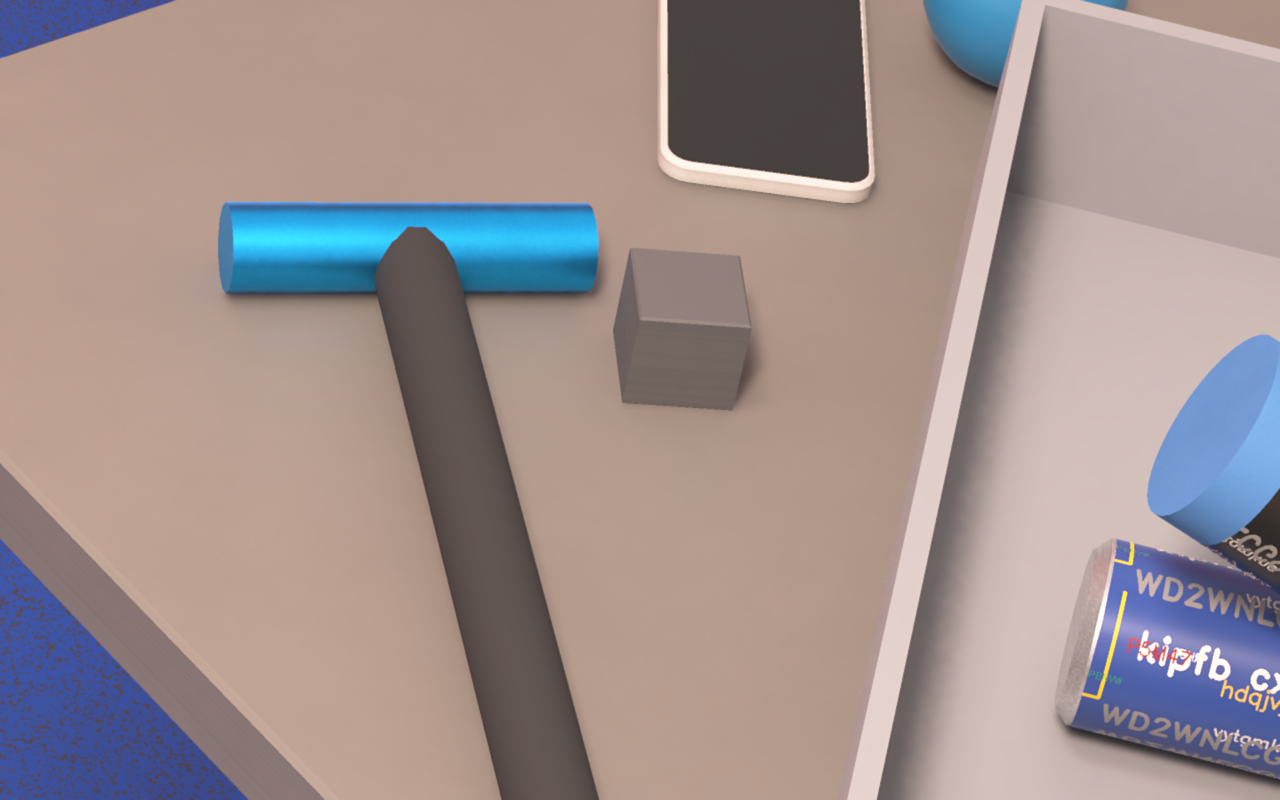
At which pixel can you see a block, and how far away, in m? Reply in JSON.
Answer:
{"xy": [681, 329], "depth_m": 1.363}

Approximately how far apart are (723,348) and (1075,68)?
16.4cm

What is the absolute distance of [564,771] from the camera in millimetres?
1223

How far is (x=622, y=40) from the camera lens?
1.519 meters

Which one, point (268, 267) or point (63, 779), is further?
point (63, 779)

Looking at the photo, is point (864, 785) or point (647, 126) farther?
point (647, 126)

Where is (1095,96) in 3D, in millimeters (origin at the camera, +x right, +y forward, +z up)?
(141, 1458, 94)

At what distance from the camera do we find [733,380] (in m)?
1.378

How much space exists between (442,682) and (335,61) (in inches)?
11.03

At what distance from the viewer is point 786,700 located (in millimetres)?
1295

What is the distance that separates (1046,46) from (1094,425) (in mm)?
126

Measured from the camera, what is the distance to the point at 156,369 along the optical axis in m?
1.358

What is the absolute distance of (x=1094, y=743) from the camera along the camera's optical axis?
1298 millimetres

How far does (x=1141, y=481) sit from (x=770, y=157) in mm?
168

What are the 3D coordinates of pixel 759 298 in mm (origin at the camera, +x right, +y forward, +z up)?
(36, 1429, 31)

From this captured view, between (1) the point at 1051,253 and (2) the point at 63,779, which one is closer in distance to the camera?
(1) the point at 1051,253

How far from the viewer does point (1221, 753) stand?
1.278m

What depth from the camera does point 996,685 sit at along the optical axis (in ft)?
4.296
